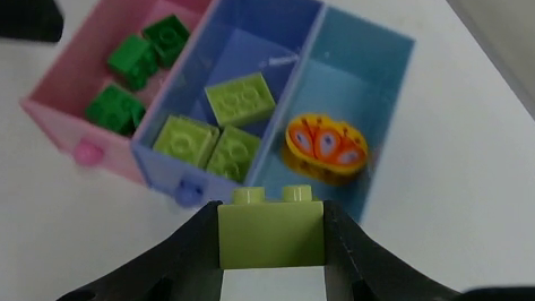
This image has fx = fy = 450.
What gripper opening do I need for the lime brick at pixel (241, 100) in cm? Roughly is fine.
about 5 centimetres

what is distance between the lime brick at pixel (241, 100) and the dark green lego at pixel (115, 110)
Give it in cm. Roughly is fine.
about 9 centimetres

